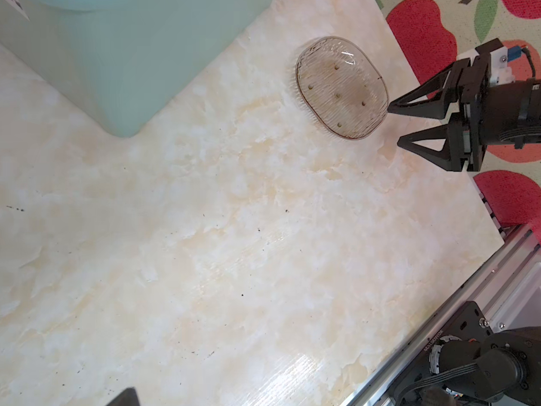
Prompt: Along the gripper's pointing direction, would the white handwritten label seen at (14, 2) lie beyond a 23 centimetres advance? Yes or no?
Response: No

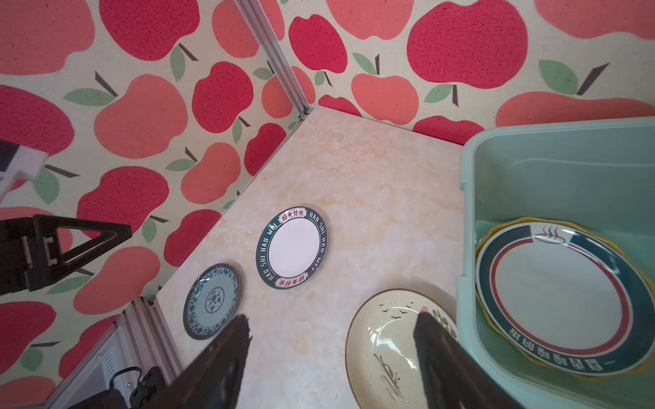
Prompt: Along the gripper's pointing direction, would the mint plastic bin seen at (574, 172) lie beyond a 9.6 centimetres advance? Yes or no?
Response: Yes

